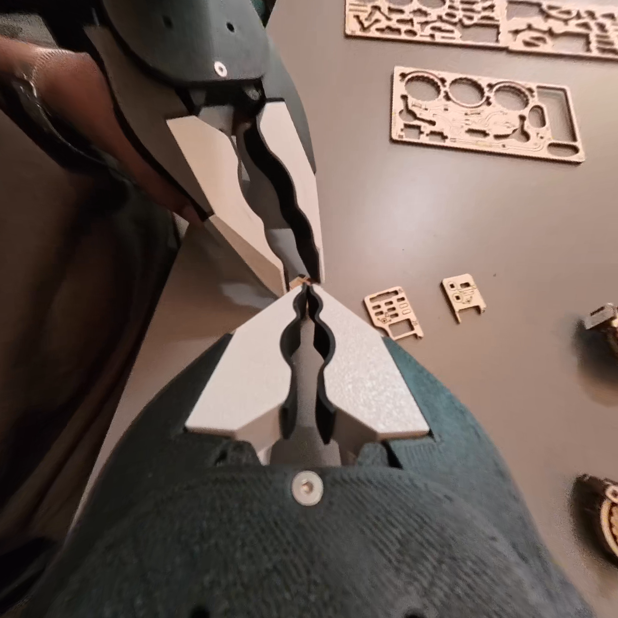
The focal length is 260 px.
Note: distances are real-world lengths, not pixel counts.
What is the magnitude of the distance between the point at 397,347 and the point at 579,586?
17.6 centimetres

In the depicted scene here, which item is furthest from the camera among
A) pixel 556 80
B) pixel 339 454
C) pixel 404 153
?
pixel 556 80

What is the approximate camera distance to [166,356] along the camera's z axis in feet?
0.530

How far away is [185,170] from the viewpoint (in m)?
0.114

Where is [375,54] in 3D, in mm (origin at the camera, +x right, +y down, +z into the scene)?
(65, -251, 256)

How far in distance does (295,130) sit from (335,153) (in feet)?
0.272

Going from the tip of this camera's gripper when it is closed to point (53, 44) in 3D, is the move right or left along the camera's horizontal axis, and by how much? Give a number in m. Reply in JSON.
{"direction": "left", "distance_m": 0.164}

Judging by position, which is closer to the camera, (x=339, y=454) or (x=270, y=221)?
(x=339, y=454)

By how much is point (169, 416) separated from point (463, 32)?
42.3 cm

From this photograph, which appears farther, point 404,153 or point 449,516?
point 404,153

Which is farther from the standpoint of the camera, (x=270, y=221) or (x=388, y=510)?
(x=270, y=221)

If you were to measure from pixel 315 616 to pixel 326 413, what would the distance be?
40 millimetres

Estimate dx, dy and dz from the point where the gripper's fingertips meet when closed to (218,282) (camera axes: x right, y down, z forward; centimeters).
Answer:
(-6.3, -0.4, 2.6)

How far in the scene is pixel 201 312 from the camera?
0.171 metres

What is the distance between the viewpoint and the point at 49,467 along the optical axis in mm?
163

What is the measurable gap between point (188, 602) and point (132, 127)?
14.1cm

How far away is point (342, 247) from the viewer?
0.191m

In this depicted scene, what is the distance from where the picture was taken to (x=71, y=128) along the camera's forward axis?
16.5 centimetres

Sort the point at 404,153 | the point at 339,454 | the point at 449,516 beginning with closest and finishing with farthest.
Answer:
1. the point at 449,516
2. the point at 339,454
3. the point at 404,153

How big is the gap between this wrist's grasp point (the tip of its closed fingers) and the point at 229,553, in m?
0.124

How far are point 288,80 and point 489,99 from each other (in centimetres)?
21.4

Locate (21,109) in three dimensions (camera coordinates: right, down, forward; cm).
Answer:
(-18.1, -12.6, 16.4)

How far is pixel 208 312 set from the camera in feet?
0.562

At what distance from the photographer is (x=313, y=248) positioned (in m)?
0.152

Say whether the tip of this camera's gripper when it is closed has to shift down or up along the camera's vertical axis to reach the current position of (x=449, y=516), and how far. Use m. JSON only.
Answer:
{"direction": "down", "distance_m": 0.051}

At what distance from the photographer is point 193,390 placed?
0.074 metres

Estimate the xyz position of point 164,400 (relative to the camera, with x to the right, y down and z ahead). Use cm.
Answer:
(-3.9, 2.5, 7.1)
